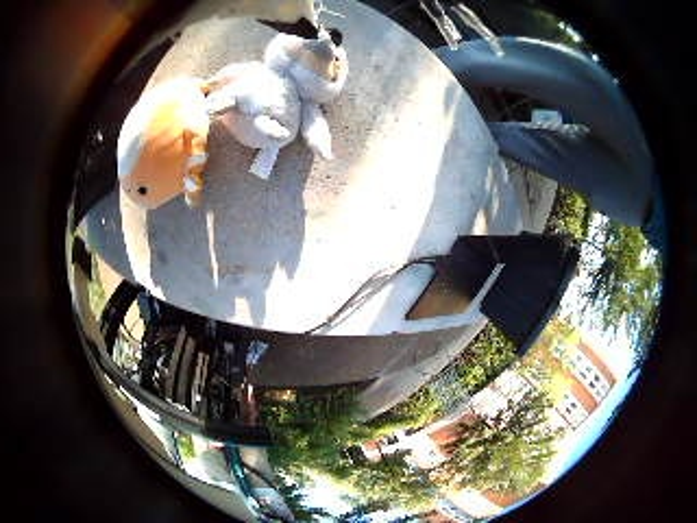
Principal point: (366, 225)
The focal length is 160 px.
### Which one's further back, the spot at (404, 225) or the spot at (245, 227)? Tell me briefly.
The spot at (404, 225) is the farther one.

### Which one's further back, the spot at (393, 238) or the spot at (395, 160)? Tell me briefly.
The spot at (393, 238) is the farther one.

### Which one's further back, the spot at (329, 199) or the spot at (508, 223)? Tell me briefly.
The spot at (508, 223) is the farther one.

